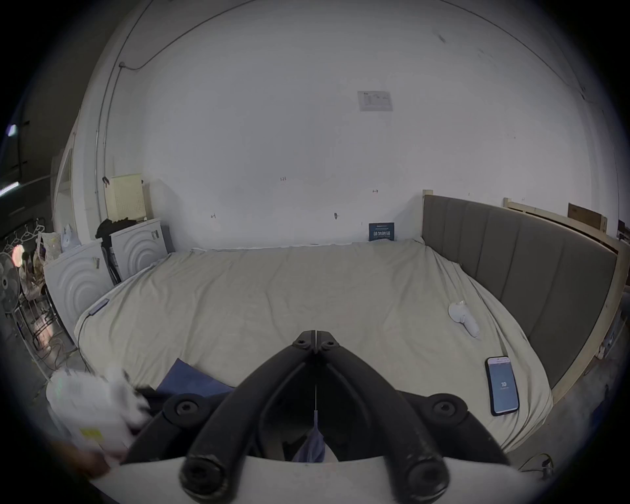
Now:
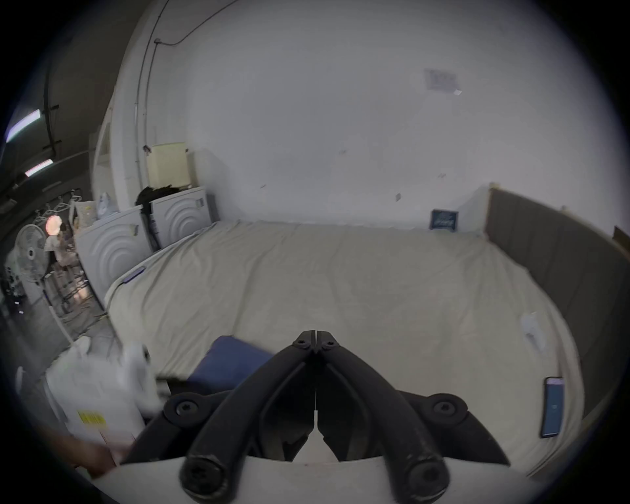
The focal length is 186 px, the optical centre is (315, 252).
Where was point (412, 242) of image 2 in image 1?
[348, 256]
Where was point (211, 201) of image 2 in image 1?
[166, 232]
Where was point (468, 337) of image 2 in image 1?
[392, 332]
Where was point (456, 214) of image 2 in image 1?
[392, 224]
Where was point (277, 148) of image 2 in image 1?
[223, 179]
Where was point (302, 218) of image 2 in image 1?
[250, 244]
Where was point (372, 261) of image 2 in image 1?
[307, 277]
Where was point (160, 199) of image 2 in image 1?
[119, 232]
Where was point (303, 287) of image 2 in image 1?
[245, 306]
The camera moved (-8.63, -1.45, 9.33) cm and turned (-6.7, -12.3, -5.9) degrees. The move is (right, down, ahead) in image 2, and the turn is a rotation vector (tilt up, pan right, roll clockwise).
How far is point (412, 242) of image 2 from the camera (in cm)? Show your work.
Match in image 1: (348, 256)
Lens distortion: too large to triangulate
Depth by eye ≈ 80.3 cm
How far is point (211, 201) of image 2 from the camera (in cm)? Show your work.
Match in image 1: (166, 232)
Lens distortion: too large to triangulate
Depth by eye ≈ 165.9 cm
